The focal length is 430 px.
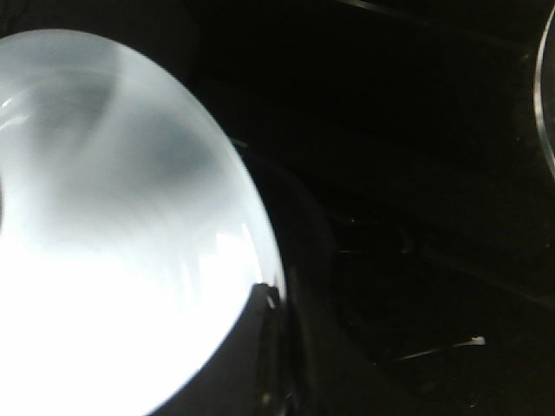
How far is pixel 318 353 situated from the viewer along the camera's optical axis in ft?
0.253

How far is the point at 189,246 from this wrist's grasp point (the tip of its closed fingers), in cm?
4.8

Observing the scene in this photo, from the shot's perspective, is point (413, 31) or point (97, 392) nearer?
point (97, 392)

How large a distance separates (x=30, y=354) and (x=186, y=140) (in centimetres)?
9.8

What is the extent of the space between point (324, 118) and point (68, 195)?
4.45 inches

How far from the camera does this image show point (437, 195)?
0.188m

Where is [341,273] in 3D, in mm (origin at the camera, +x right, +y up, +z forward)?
(30, -34, 192)

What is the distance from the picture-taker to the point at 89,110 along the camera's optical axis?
14.9 centimetres

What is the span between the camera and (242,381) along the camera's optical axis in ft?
0.226

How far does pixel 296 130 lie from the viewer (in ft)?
0.660

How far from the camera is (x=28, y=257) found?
0.158 meters

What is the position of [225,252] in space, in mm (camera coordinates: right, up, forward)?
(-17, -18, 142)

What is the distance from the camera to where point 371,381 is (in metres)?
0.068

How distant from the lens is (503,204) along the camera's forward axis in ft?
0.598

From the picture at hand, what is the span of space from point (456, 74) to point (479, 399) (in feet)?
0.452

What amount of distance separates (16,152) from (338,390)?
14.2cm

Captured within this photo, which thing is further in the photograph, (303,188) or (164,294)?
(303,188)

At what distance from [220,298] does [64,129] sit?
81mm

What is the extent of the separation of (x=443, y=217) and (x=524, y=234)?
0.105ft

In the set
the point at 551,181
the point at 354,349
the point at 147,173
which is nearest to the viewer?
the point at 354,349

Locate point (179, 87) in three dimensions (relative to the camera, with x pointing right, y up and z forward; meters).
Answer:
(-0.031, 0.036, 0.141)

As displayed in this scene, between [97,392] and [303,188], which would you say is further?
[303,188]

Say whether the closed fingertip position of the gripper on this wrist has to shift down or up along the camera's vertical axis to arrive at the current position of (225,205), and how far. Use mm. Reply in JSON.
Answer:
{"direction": "up", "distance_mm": 29}

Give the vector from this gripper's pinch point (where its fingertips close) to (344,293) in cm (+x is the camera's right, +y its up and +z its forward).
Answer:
(2.8, -1.1, 7.5)

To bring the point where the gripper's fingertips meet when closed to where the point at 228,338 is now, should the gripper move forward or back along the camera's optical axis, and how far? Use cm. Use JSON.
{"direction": "back", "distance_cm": 3.3}

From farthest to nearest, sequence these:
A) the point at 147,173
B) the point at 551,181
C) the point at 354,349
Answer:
1. the point at 551,181
2. the point at 147,173
3. the point at 354,349

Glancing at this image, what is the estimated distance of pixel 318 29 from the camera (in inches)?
8.01
